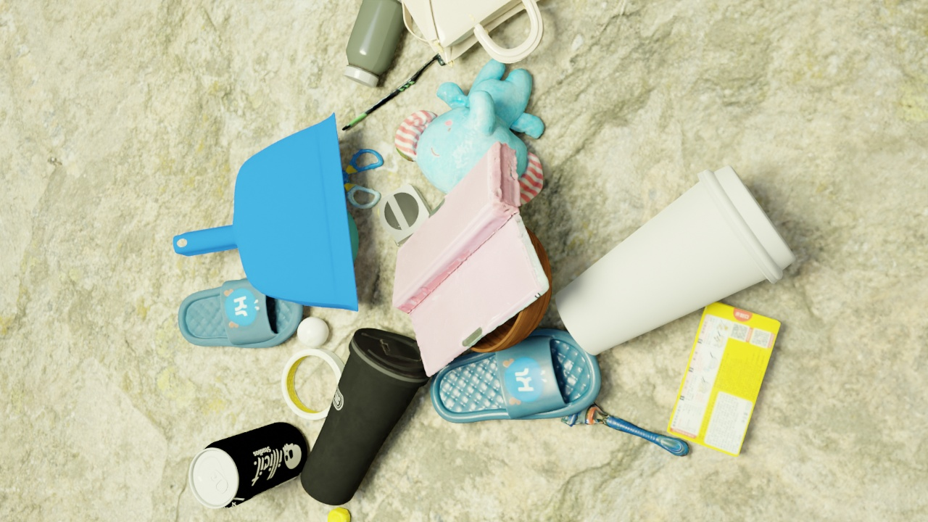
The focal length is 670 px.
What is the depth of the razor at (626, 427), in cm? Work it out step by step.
Edges: (562, 417), (689, 451)
Actual span across the line of sight ≈ 14.8 cm
Apparent span = sqrt((689 - 562)^2 + (451 - 417)^2) = 131 px
Distance = focal length * actual span / apparent span = 670 * 14.8 / 131 = 75.7 cm
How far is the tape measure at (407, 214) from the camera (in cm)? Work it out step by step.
Edges: (383, 228), (423, 196)
Actual span across the line of sight ≈ 6.5 cm
Apparent span = sqrt((423 - 383)^2 + (228 - 196)^2) = 51 px
Distance = focal length * actual span / apparent span = 670 * 6.5 / 51 = 85.4 cm
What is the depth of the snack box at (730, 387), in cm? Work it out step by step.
Edges: (743, 309), (701, 444)
Actual span across the line of sight ≈ 15.2 cm
Apparent span = sqrt((743 - 701)^2 + (444 - 309)^2) = 141 px
Distance = focal length * actual span / apparent span = 670 * 15.2 / 141 = 72.2 cm
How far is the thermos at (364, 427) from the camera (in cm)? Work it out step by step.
Edges: (399, 334), (334, 505)
Actual span across the line of sight ≈ 22.6 cm
Apparent span = sqrt((399 - 334)^2 + (505 - 334)^2) = 183 px
Distance = focal length * actual span / apparent span = 670 * 22.6 / 183 = 82.7 cm
